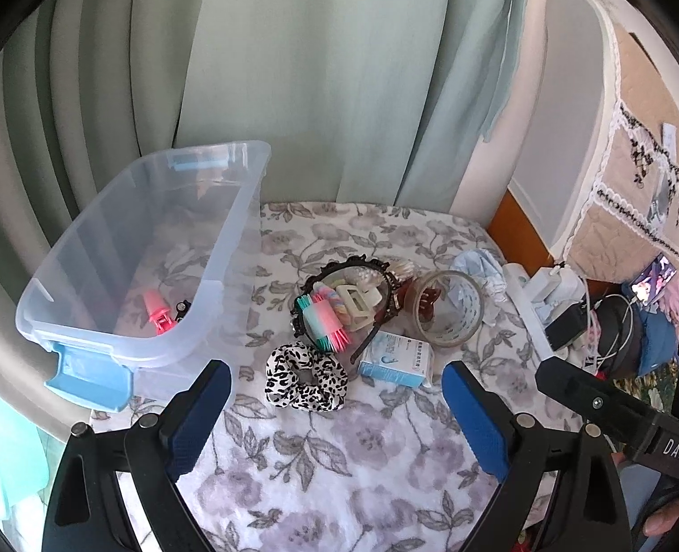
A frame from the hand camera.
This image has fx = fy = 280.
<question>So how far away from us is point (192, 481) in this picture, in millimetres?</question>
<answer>180 mm</answer>
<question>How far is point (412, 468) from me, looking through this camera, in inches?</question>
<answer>8.4 in</answer>
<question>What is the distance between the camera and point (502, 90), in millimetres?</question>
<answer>278 mm</answer>
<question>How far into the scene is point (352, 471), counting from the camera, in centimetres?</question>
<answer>21.1 cm</answer>
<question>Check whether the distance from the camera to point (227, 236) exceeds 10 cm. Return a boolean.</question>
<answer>True</answer>
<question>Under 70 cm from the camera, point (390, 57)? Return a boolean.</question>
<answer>True</answer>
